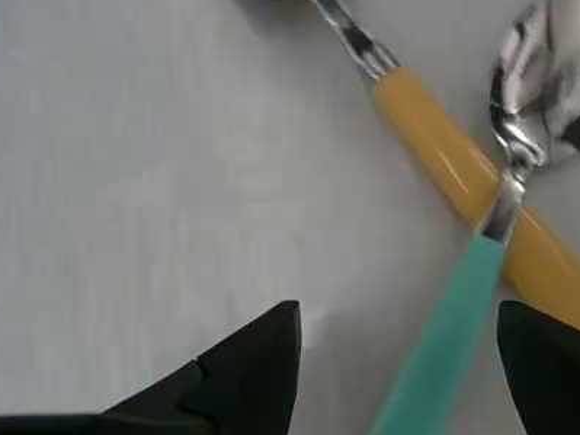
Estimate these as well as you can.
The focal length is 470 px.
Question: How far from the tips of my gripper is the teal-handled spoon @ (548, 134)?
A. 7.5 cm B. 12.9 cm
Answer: A

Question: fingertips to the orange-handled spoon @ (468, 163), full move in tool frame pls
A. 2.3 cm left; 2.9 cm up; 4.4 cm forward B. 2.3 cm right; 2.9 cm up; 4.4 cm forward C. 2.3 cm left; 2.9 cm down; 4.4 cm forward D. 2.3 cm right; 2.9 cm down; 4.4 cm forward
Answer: B

